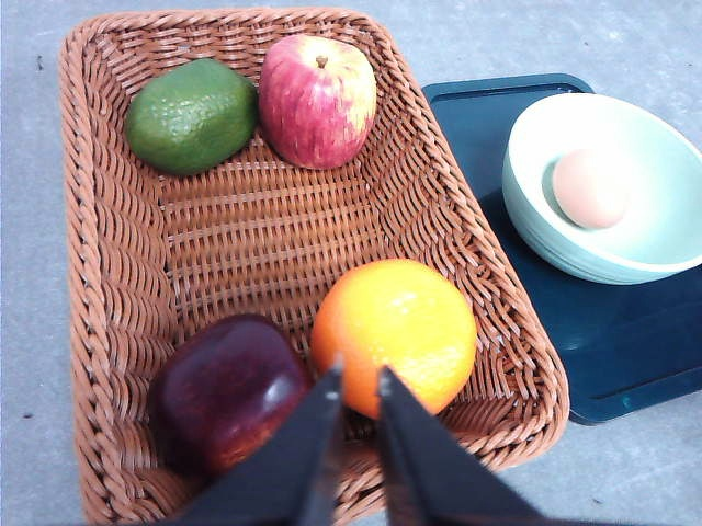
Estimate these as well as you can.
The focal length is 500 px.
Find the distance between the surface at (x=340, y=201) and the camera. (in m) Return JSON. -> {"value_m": 0.320}
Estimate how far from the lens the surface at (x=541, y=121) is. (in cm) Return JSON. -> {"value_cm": 33.3}
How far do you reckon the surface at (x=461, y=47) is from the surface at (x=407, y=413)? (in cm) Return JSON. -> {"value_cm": 41.8}
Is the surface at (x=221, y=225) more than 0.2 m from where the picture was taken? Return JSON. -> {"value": true}
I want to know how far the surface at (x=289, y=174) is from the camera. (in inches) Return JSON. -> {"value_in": 12.8}
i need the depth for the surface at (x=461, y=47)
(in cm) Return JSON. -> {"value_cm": 44.6}
